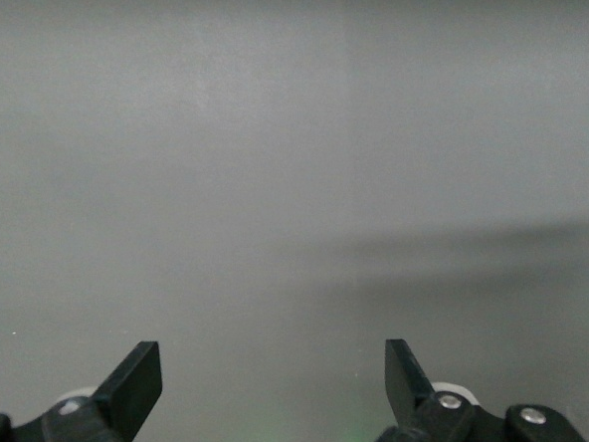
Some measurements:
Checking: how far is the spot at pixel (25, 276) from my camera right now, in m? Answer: Close to 0.621 m.
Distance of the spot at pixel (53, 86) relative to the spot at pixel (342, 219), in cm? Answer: Roughly 47.0 cm.
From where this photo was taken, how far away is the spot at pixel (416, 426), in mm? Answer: The depth is 95 mm.
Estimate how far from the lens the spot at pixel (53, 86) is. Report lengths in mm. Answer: The depth is 562 mm.
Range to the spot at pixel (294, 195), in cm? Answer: The spot at pixel (294, 195) sits about 58.5 cm away.
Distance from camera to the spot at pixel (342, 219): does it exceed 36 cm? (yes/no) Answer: yes
